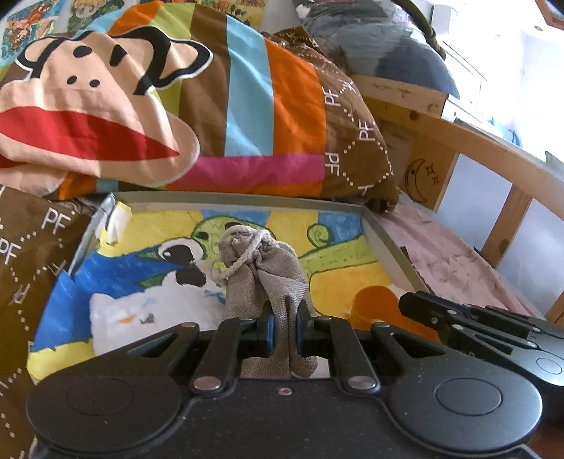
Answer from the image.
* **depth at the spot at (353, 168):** 35.5 centimeters
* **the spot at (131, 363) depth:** 6.1 centimeters
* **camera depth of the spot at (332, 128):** 33.9 centimeters
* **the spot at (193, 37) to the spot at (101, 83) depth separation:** 9.3 centimeters
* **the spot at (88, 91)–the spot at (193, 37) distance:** 20.1 centimeters
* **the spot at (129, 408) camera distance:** 4.4 centimeters
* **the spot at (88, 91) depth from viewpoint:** 20.8 centimeters
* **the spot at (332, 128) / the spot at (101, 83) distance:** 31.7 centimeters
